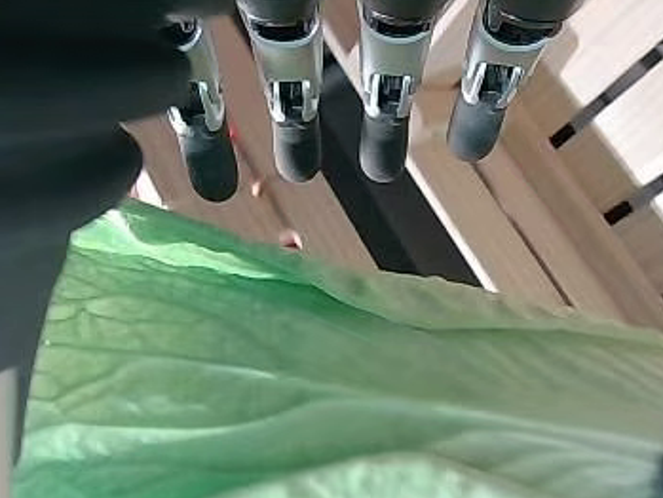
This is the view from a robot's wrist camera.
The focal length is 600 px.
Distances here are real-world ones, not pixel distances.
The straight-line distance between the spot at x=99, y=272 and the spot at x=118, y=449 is 4.2 cm.
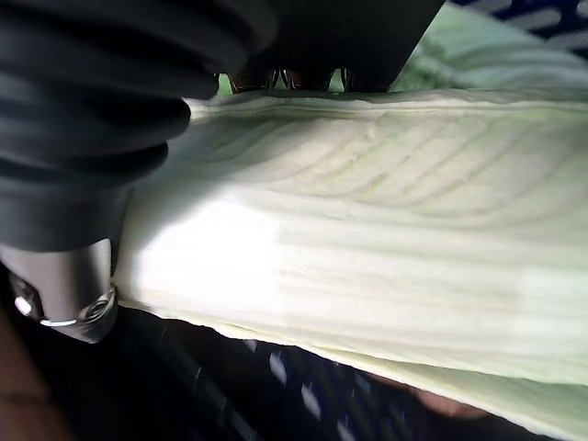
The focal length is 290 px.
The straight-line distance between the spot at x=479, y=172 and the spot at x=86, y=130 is 8.9 cm.
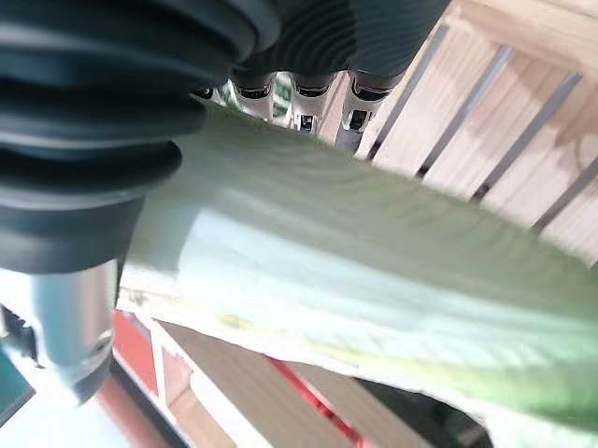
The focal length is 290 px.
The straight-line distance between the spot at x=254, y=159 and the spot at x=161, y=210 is 3.1 cm.
